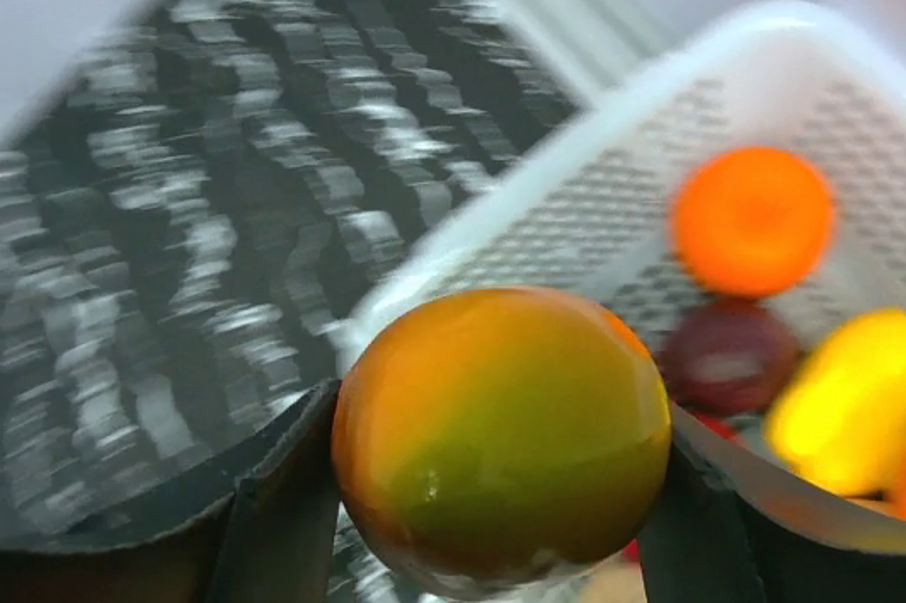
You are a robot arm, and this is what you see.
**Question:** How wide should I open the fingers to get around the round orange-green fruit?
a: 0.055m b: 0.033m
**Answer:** a

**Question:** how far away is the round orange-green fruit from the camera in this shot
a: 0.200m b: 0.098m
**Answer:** b

